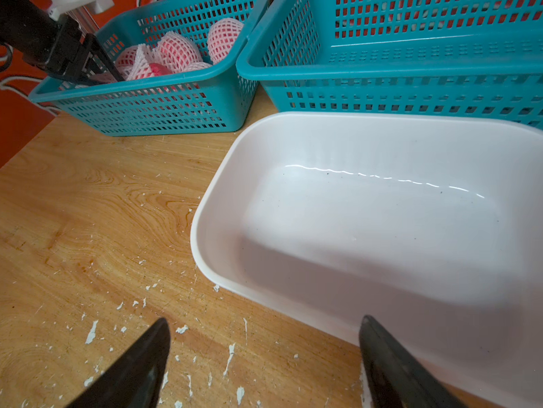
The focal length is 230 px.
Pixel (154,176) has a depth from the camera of 0.33 m.
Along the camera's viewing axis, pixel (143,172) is 0.34 m out.
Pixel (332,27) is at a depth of 0.36 m.
